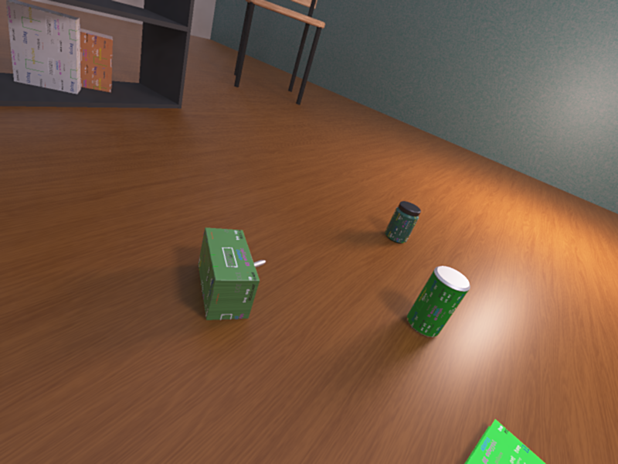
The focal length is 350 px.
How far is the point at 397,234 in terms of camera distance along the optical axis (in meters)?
0.94

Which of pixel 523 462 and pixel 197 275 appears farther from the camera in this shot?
pixel 197 275

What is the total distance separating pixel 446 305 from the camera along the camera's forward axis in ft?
2.01

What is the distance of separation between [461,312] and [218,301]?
0.53 meters

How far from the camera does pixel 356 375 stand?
0.53 m

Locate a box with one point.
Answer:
(227, 274)

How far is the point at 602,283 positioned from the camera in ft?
3.81

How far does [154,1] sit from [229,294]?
1291 mm

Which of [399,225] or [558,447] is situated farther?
[399,225]

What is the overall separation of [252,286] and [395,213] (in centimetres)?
53.1

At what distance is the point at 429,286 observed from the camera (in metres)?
0.63

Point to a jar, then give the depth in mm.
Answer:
(402, 222), 917 mm

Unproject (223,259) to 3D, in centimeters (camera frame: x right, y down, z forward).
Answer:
(-13.0, 4.2, 53.8)

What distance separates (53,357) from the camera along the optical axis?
1.364 ft

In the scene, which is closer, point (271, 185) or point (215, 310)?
point (215, 310)

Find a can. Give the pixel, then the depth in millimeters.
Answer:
[437,301], 617 millimeters

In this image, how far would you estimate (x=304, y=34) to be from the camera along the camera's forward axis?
230.7 centimetres

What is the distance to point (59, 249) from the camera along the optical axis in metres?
0.56

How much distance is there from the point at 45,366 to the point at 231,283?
0.23 m

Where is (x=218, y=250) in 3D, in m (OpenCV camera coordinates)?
(-0.142, 0.028, 0.553)
